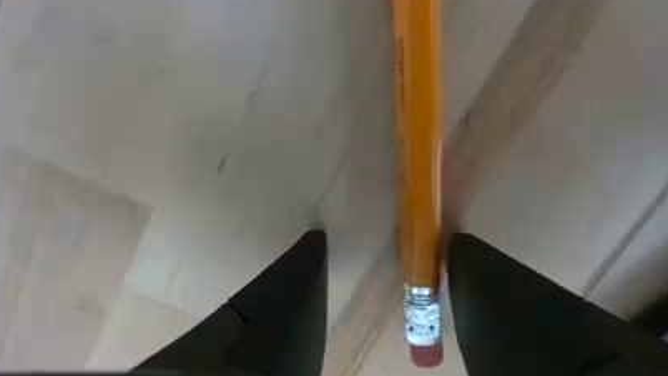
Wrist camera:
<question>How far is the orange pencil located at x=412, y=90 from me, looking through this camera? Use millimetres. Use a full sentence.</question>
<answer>The camera depth at the orange pencil located at x=412, y=90 is 93 millimeters.</answer>
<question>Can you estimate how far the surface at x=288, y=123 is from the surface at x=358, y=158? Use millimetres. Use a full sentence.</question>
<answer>Between the surface at x=358, y=158 and the surface at x=288, y=123, the distance is 15 millimeters.</answer>
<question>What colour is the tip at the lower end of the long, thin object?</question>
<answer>Dark reddish pink</answer>
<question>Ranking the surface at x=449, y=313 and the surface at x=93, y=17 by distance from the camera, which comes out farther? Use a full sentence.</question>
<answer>Of the surface at x=449, y=313 and the surface at x=93, y=17, the one with the larger depth is the surface at x=449, y=313.</answer>
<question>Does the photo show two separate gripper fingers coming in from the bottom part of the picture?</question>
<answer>Yes, two gripper fingers reach in from the bottom.</answer>
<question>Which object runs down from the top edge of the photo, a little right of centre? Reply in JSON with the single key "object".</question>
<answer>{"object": "pencil"}</answer>
